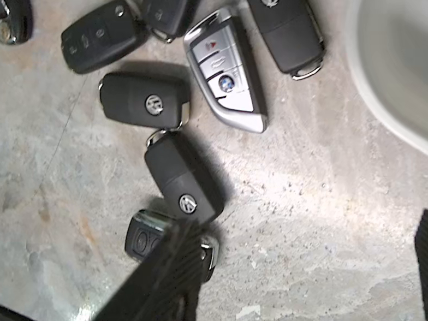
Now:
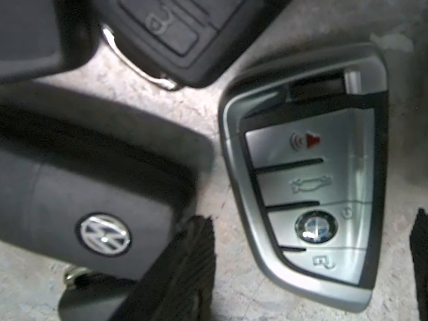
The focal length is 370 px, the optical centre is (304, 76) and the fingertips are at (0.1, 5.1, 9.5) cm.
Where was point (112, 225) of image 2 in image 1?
[156, 99]
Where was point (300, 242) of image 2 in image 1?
[223, 93]
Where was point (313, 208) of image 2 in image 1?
[222, 74]
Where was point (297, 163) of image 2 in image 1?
[211, 55]
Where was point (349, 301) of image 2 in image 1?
[253, 124]
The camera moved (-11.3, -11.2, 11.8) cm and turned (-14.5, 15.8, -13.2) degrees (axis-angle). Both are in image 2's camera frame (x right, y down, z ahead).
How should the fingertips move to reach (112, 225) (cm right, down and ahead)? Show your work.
Match in image 1: (156, 99)
Lens distortion: small
Without the rotation = (156, 99) rotated by (14.5, -15.8, 13.2) degrees = (22, -55)
Shift in y = -55 - 225 = -280 px
Pixels from centre = -55 - 76 = -131 px
Depth = (focal length · move down - pixels from centre · move ahead) / shift = (370 · (-11.2) - (-131) · 11.8) / (-280) = (-4144 - (-1545.8)) / (-280) = -2598.2 / (-280) = 9.3 cm
Right of the camera ≈ -4.8 cm
Down from the camera ≈ 3.5 cm
From the fingertips = (right, down, depth) - fingertips = (-4.8, 3.5, 9.3) - (0.1, 5.1, 9.5) = (-4.9, -1.6, -0.2) cm
If I closed now, would that point be between the fingertips? maybe
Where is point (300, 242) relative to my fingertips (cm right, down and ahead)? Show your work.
Match in image 1: (223, 93)
Lens distortion: small
Without the rotation = (223, 93) rotated by (14.5, -15.8, 13.2) degrees = (112, -40)
Shift in y = -40 - 242 = -282 px
Pixels from centre = -40 - 76 = -116 px
Depth = (focal length · move down - pixels from centre · move ahead) / shift = (370 · (-11.2) - (-116) · 11.8) / (-282) = (-4144 - (-1368.8)) / (-282) = -2775.2 / (-282) = 9.8 cm
Right of the camera ≈ -0.1 cm
Down from the camera ≈ 4.1 cm
From the fingertips = (right, down, depth) - fingertips = (-0.1, 4.1, 9.8) - (0.1, 5.1, 9.5) = (-0.2, -1.0, 0.3) cm
If I closed now, would that point be between the fingertips? maybe
